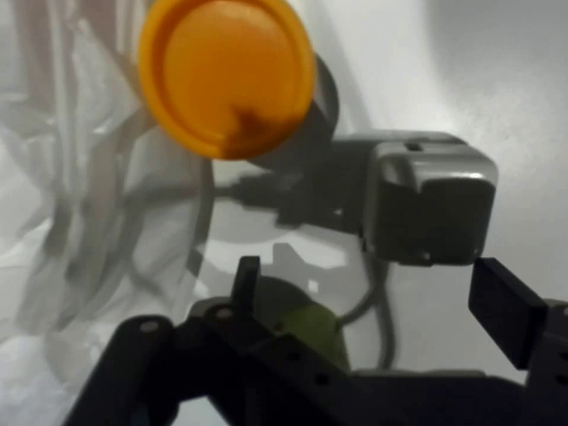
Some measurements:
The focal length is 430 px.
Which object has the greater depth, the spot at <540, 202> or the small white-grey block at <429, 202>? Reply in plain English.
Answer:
It's the spot at <540, 202>.
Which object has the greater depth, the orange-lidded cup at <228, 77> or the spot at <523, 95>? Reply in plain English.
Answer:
It's the spot at <523, 95>.
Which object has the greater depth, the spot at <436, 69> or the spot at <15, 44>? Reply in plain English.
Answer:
It's the spot at <436, 69>.
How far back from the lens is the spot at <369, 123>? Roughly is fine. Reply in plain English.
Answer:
Around 0.18 m.
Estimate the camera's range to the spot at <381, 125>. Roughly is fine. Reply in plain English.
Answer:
It's 0.18 m away.
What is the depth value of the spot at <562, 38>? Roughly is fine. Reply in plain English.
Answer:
Estimated at 0.17 m.
